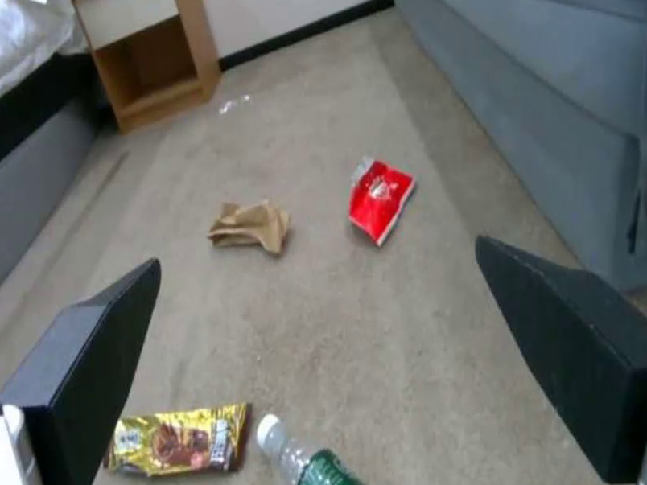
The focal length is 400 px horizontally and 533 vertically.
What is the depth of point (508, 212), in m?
0.64
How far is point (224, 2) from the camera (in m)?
1.77
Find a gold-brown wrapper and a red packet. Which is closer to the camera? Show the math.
Gold-brown wrapper: pixel (174, 442), depth ≈ 52.2 cm
Red packet: pixel (383, 189), depth ≈ 73.2 cm
Depths: 52.2 < 73.2
Closer to the camera: gold-brown wrapper
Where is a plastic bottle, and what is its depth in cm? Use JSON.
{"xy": [316, 474], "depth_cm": 37.8}
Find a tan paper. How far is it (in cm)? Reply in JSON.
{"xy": [262, 224], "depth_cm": 76.5}
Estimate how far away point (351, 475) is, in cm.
38.3
